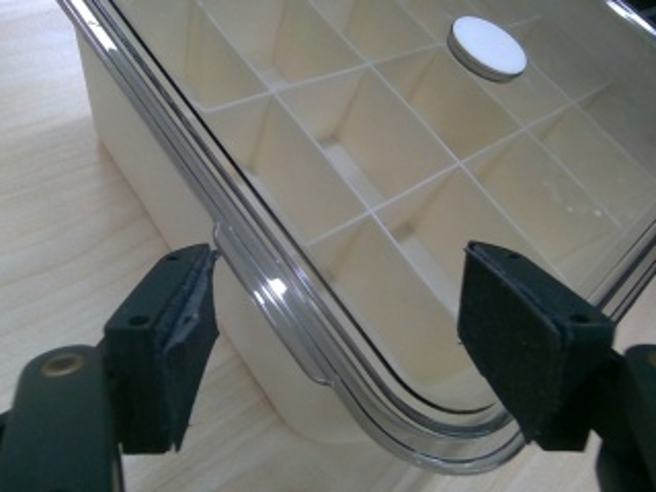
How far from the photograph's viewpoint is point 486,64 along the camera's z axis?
0.181 meters

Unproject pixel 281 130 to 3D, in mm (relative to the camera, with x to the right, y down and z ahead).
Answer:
(-19, -47, 181)

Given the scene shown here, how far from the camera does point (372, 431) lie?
0.094m

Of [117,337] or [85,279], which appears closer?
[117,337]

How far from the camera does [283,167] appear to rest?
0.190m

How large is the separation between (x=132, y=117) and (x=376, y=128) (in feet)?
0.379

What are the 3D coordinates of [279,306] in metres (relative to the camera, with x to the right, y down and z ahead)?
(-0.011, 0.014, 0.102)

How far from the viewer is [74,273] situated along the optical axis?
6.37 inches

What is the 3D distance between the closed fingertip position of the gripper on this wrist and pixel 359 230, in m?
0.055

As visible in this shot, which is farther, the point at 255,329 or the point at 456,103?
the point at 456,103

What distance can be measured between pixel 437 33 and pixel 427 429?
0.221m

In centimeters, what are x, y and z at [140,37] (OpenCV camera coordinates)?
(-4.9, -5.5, 11.3)

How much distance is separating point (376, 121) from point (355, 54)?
33 mm

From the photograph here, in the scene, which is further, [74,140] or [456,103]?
[456,103]

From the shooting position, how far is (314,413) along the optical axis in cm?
14.1

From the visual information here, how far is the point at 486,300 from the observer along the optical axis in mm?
91

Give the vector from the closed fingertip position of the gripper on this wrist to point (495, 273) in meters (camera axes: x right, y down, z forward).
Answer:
(0.031, -0.002, -0.027)

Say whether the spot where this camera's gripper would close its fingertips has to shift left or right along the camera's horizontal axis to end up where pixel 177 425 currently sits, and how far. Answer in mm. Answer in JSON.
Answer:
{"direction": "left", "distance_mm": 26}

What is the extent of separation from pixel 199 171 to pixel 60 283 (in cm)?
9.6

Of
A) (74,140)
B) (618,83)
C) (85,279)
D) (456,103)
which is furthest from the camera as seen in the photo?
(618,83)

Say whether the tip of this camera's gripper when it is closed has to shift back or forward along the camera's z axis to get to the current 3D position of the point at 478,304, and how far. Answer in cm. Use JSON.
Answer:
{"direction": "back", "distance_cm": 2.0}

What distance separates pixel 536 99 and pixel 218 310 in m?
0.213

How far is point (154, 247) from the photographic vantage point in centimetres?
17.9

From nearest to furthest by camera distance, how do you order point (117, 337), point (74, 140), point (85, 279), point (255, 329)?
point (117, 337) < point (255, 329) < point (85, 279) < point (74, 140)

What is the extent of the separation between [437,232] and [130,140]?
0.141 meters

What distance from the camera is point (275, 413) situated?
0.165m

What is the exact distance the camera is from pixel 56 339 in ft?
0.489
